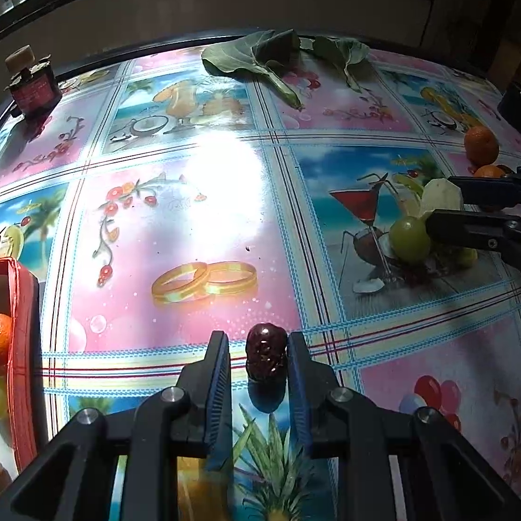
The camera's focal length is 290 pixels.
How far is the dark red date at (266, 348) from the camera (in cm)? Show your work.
True size: about 2.4 cm
Opposite edges: (266, 323), (266, 380)
Size in pixels = 380 - 323 = 57 px
Distance from the camera = focal length * true size / size in pixels = 290 * 2.4 / 57 = 12.2 cm
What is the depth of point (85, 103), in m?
0.234
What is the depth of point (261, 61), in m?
0.250
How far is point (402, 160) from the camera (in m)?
0.192
